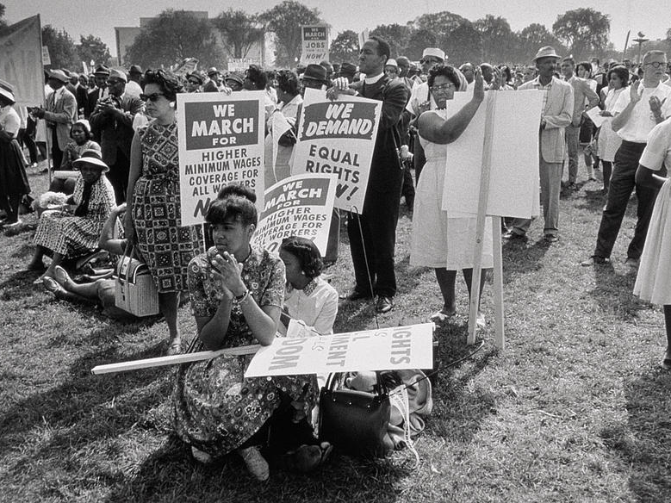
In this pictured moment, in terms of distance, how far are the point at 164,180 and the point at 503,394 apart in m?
3.03

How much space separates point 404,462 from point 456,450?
0.35m

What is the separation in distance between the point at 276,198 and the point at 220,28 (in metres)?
8.71

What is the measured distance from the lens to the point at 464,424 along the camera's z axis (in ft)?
12.6

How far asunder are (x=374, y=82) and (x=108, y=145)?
4.28 metres

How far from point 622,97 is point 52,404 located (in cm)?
794

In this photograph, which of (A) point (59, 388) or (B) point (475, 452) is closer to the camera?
(B) point (475, 452)

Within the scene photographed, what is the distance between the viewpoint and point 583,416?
3.92 m

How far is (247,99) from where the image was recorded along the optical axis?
16.1 ft

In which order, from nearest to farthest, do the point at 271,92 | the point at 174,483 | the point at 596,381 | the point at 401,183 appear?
the point at 174,483
the point at 596,381
the point at 401,183
the point at 271,92

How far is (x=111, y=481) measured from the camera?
334cm

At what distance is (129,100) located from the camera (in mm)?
9103

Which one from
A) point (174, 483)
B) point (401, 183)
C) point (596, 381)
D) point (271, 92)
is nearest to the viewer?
point (174, 483)

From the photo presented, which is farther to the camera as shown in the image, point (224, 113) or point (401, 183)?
point (401, 183)

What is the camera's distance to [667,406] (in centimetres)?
397

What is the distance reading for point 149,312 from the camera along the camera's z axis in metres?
5.00

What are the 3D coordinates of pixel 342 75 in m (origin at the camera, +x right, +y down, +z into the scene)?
(0.14, -3.66, 12.61)

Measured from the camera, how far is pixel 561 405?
4.05 meters

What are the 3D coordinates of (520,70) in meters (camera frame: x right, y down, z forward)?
(7.22, -7.07, 23.58)

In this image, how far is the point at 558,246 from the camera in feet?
26.3

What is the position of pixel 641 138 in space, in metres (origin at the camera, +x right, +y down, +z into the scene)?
(3.46, -1.28, 6.82)

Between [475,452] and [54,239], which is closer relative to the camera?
[475,452]

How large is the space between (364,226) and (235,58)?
572 inches
